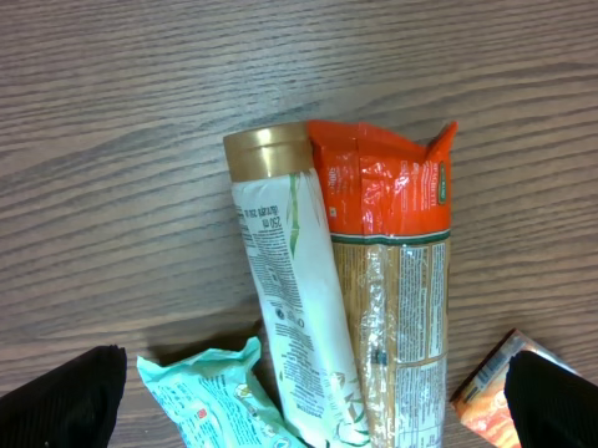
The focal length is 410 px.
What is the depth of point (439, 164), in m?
0.23
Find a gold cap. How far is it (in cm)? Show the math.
Pixel: (267, 151)
Opposite edges: (226, 160), (310, 143)
Size in the image = √((310 − 226)² + (160 − 143)²) = 86 px
Physical size ≈ 4.5 cm
Depth = focal length × physical size / size in the image = 410 × 4.5 / 86 = 21.5 cm
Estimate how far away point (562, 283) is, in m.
0.28
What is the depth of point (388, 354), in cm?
24.8
